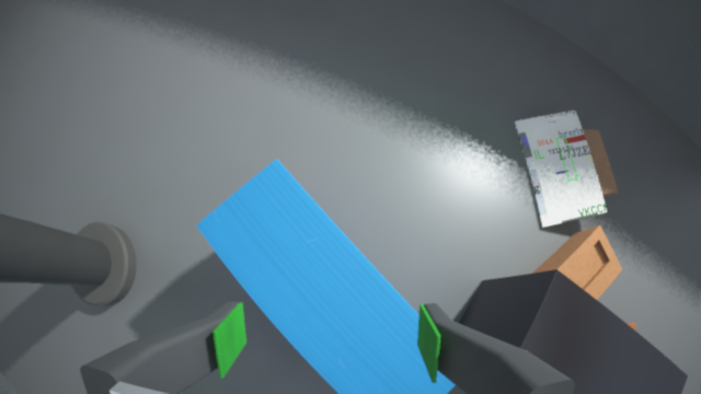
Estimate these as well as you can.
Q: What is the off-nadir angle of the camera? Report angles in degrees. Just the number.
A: 17
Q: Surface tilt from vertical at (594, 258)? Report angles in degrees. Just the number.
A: 90
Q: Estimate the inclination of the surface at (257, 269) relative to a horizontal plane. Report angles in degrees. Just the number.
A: 0
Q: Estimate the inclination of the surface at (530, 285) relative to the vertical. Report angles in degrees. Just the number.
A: 0
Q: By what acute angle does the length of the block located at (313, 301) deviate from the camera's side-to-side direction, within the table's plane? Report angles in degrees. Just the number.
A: 48
